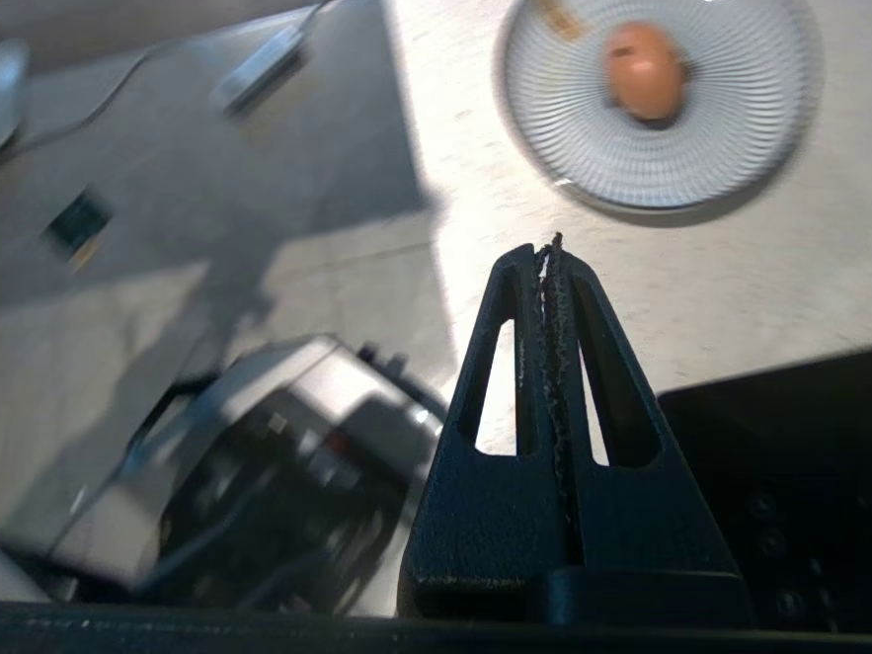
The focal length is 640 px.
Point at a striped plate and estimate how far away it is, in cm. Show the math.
Position in the image: (733, 141)
Opposite edges: (500, 79), (821, 79)
Size in the image = 821 - 500 = 321 px
True size ≈ 19.0 cm
Distance from the camera = focal length * true size / size in the image = 640 * 19.0 / 321 = 37.9 cm
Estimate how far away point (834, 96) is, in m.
0.370
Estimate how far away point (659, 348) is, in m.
0.361
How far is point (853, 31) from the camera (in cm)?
37.6
